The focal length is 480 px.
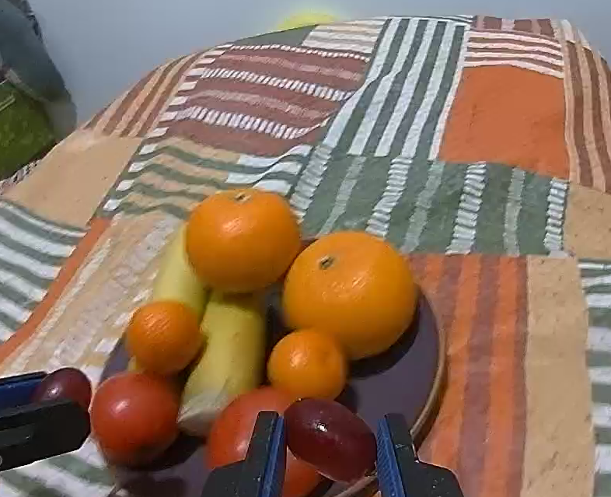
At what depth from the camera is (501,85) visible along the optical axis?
453mm

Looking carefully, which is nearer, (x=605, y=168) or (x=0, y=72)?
(x=605, y=168)

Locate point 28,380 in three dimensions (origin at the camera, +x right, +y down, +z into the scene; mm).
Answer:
(-102, 45, 150)

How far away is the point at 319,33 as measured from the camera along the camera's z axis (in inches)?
22.44

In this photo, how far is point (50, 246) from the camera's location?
0.408 m

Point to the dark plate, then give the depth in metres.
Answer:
[428, 358], 0.219 metres

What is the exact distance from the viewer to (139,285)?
340mm

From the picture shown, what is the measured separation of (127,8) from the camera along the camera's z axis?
50.41 inches

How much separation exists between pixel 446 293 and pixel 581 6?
117.9cm

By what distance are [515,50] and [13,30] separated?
1.476 m

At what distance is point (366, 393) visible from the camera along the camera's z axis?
0.228 m

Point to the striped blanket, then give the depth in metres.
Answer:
(497, 203), 0.360 metres

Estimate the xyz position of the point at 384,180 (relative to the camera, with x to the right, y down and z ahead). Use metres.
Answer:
(0.065, -0.057, 0.393)

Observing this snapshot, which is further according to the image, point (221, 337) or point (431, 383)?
point (221, 337)

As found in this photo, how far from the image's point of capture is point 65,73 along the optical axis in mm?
1451

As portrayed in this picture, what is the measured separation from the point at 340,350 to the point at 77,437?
0.119 meters

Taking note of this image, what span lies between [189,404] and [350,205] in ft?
0.726

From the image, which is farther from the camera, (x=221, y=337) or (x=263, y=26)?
(x=263, y=26)

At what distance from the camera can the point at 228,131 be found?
46.5cm
